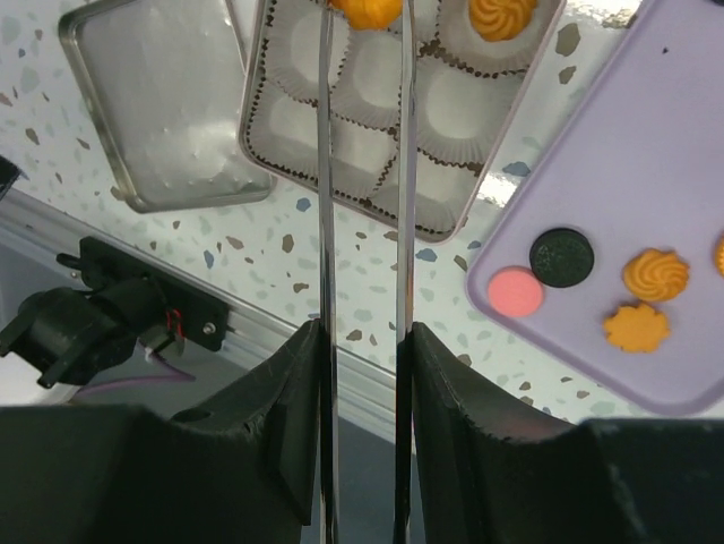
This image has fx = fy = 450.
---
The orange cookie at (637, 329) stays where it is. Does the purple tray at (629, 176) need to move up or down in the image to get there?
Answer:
Down
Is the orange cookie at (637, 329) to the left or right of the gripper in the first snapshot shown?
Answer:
Right
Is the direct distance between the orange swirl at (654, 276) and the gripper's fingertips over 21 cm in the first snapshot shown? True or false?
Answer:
True
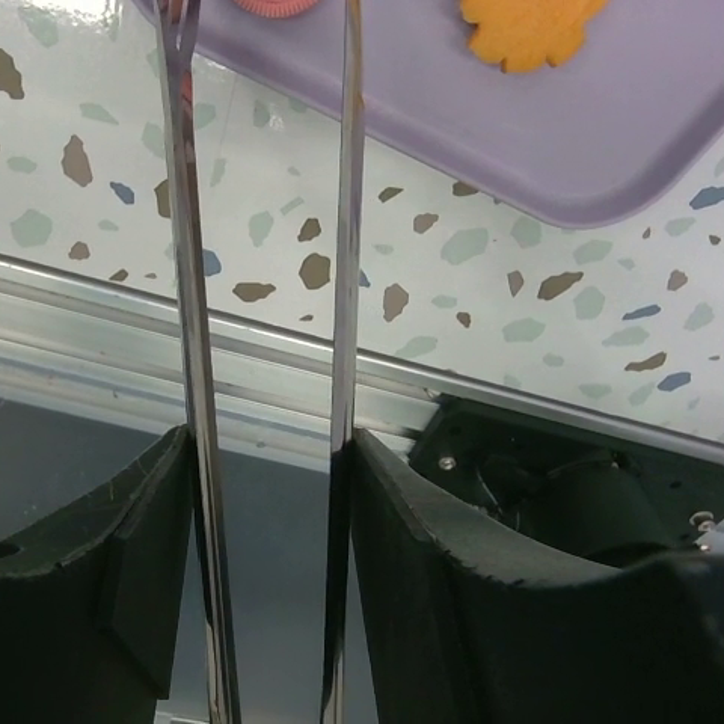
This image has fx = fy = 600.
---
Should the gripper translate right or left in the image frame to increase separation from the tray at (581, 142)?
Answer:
Left
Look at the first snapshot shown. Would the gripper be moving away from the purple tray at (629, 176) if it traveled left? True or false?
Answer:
True
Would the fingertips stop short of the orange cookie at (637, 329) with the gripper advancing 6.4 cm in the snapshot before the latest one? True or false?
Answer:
True
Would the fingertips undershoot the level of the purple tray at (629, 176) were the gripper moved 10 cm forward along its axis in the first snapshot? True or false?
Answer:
True
